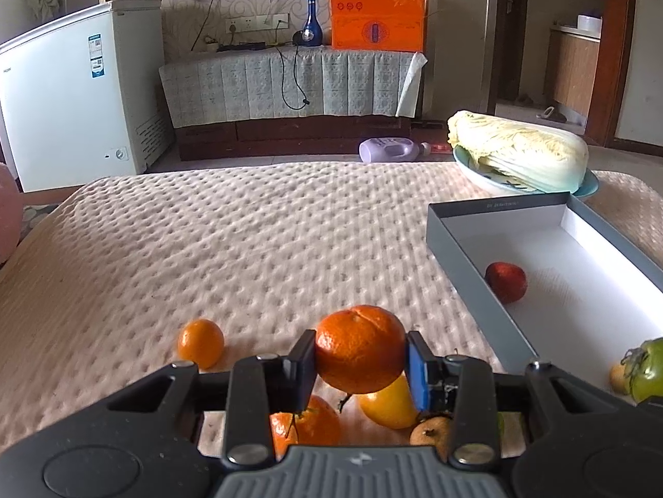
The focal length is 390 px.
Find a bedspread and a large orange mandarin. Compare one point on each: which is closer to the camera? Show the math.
Bedspread: pixel (260, 236), depth ≈ 37.6 cm
Large orange mandarin: pixel (360, 347), depth ≈ 13.1 cm
Depths: 13.1 < 37.6
Answer: large orange mandarin
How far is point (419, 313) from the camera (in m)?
0.292
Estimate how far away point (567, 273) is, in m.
0.325
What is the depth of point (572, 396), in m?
0.079
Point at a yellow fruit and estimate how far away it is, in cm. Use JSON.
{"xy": [389, 409], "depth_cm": 19.6}
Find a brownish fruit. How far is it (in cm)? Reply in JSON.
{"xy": [430, 432], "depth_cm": 18.4}
